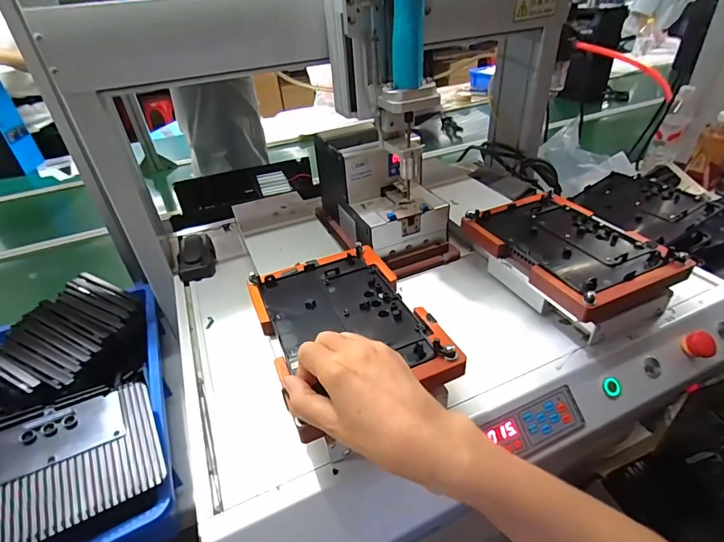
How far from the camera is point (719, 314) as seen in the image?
18.70 inches

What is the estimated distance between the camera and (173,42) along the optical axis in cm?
48.8

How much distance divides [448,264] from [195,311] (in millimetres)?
358

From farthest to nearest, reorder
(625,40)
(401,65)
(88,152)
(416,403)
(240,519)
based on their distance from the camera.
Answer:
(625,40) → (88,152) → (401,65) → (240,519) → (416,403)

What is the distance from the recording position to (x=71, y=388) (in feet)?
1.677

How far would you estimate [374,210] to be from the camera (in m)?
0.565

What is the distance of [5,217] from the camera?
4.939ft

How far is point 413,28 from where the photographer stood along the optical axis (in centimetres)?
40.9

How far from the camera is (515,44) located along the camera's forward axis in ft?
2.273

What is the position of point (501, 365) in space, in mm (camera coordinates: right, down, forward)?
(151, 103, 438)

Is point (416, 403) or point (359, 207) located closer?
point (416, 403)

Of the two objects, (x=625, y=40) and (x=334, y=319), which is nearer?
(x=334, y=319)

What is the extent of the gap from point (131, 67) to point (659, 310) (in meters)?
0.678

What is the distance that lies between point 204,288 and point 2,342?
0.274m

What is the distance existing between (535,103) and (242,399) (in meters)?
0.667

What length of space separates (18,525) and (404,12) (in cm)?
61.5

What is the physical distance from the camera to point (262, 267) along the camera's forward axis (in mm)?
546

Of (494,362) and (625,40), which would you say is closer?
(494,362)

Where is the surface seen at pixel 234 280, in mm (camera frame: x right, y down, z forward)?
(-183, 14, 580)

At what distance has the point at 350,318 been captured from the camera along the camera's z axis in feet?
1.368

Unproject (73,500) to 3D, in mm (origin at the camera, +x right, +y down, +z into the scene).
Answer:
(-288, 229, 403)

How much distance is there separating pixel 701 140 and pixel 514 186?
1.816 ft

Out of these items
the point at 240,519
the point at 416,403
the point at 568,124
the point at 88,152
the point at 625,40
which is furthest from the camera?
the point at 625,40
